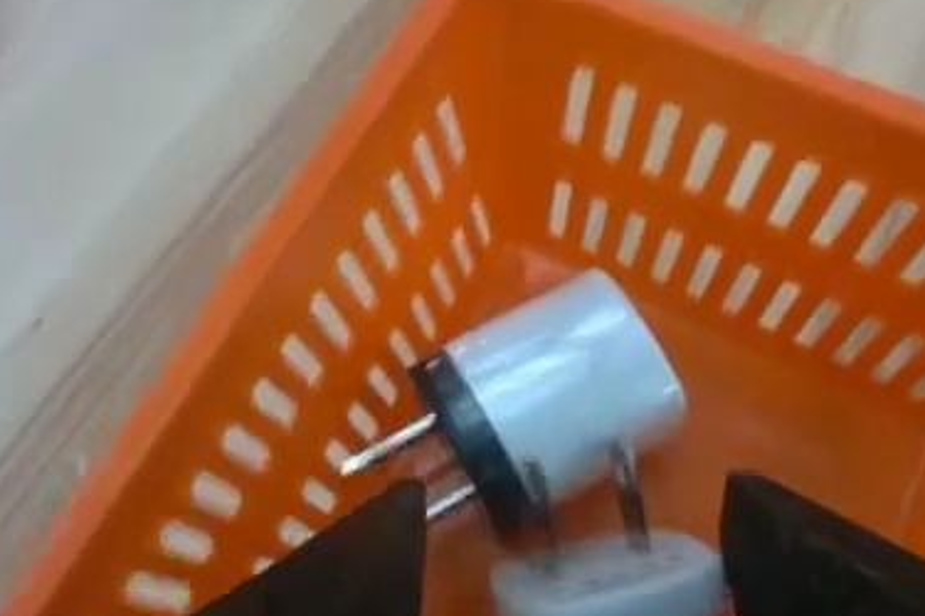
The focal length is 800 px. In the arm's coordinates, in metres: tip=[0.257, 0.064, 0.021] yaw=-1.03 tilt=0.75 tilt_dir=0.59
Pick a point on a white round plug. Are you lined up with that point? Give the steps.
White round plug: at (551, 393)
Going straight down, the gripper lands at: (583, 529)
Error right in the image ≈ -0.004 m
Error up in the image ≈ 0.016 m
Image right, in the arm's axes = (cos(yaw), sin(yaw)) = (cos(-1.03), sin(-1.03)) = (0.515, -0.857)
Image up, in the arm's axes = (-sin(yaw), cos(yaw)) = (0.857, 0.515)
Move = error right × image right + error up × image up = -0.004 × (0.515, -0.857) + 0.016 × (0.857, 0.515) = (0.012, 0.012) m
Goal = tip + move = (0.257, 0.064) + (0.012, 0.012) = (0.269, 0.076) m
Distance to move = √(0.012² + 0.012²) = 0.017 m
Lined up (within 0.02 m)? 0.017 < 0.02, so yes
